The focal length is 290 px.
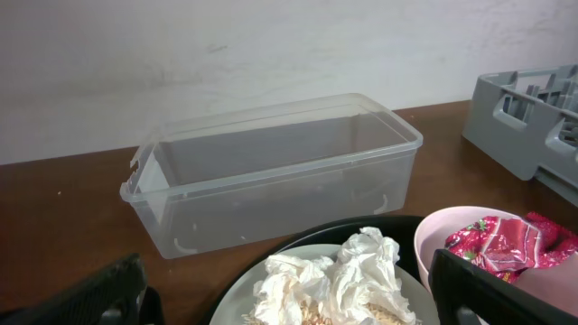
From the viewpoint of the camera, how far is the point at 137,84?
548 millimetres

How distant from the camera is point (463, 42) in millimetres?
592

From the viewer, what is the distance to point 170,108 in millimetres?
580

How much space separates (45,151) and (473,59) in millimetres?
903

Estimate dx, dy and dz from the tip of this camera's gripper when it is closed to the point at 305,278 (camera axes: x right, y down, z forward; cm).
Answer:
(1.3, 5.4, 12.9)

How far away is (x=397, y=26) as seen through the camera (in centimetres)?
56.2

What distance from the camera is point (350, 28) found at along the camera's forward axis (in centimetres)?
55.3

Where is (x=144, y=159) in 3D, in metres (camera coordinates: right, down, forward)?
(-0.171, -0.005, 0.341)

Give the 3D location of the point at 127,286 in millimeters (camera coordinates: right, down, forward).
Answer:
(-48, 36, 85)

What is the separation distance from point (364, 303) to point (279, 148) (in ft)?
0.964

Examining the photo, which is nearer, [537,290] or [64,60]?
[537,290]

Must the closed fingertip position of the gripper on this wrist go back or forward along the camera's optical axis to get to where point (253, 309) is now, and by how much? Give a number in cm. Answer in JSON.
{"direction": "forward", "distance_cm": 15.8}

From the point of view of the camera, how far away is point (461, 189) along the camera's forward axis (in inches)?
15.25

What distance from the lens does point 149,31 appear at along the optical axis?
50.8 cm

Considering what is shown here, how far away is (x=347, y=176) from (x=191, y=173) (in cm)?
26.4

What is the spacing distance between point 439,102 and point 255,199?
539mm

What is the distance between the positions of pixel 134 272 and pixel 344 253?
8.59 inches

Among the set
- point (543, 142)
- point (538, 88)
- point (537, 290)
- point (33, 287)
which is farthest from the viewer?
point (538, 88)

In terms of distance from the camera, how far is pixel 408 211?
358 mm

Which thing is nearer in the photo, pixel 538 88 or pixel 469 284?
pixel 469 284

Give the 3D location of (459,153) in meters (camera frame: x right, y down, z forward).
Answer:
(0.271, -0.017, 0.467)

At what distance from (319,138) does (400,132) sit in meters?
0.155

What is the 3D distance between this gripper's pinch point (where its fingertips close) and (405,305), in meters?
0.186

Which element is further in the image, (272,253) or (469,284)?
(272,253)

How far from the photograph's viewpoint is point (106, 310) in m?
0.076

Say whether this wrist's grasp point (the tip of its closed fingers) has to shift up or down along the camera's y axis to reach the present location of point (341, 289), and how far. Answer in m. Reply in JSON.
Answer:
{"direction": "down", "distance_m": 0.063}

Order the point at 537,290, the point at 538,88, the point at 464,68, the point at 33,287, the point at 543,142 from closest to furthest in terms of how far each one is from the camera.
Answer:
the point at 537,290 < the point at 33,287 < the point at 543,142 < the point at 538,88 < the point at 464,68
